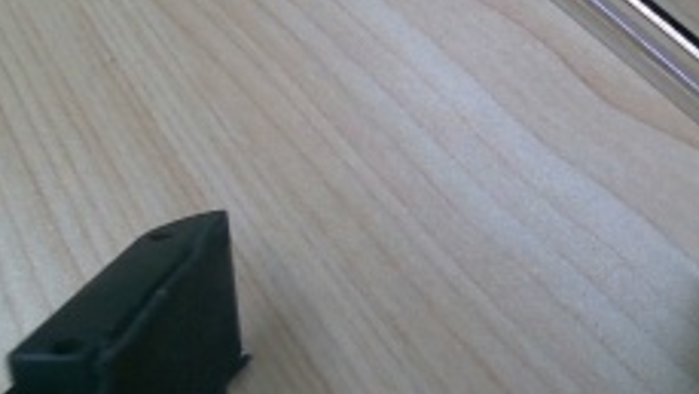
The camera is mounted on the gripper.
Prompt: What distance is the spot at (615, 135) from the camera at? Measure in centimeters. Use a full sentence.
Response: From the viewpoint of this photo, the spot at (615, 135) is 11.5 centimeters away.

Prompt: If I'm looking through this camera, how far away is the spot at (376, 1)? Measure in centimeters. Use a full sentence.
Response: Relative to the camera, the spot at (376, 1) sits at a depth of 13.7 centimeters.

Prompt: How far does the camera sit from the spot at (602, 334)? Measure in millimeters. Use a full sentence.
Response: The z-distance from the camera to the spot at (602, 334) is 98 millimeters.

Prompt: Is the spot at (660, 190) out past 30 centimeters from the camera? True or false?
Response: false

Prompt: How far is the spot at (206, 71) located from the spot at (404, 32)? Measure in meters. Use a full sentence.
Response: The straight-line distance between the spot at (206, 71) and the spot at (404, 32) is 0.039 meters.

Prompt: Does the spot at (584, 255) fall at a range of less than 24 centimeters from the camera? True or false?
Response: true

